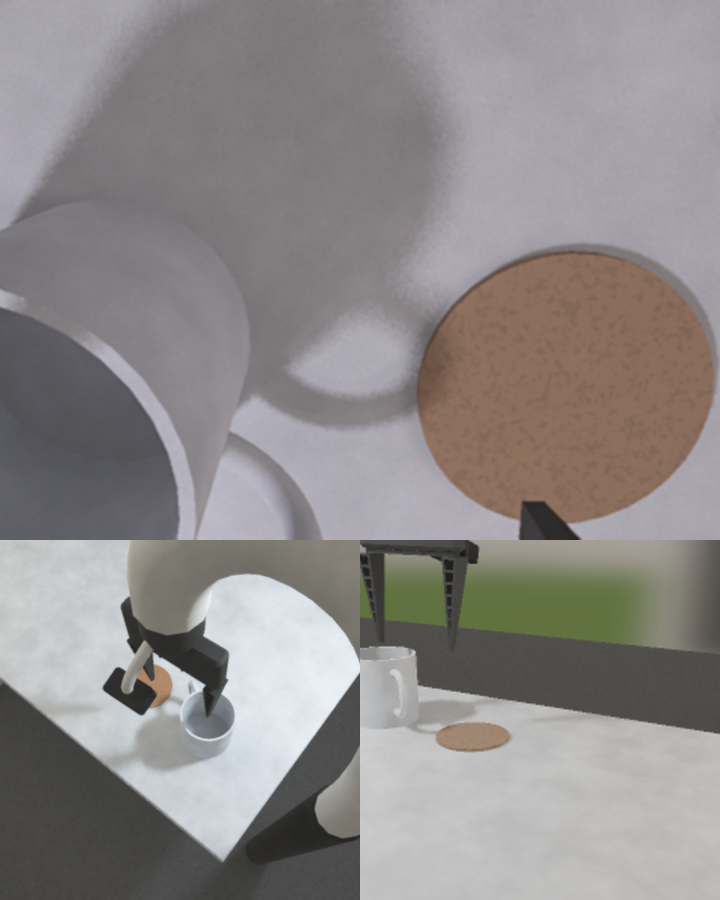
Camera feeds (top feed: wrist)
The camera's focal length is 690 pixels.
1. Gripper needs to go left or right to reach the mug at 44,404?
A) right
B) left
B) left
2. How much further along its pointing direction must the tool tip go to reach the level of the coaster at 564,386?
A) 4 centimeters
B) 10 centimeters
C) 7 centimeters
B) 10 centimeters
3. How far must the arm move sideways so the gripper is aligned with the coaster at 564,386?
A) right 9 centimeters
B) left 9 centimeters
A) right 9 centimeters
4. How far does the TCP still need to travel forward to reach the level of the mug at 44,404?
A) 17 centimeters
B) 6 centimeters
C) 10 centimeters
C) 10 centimeters
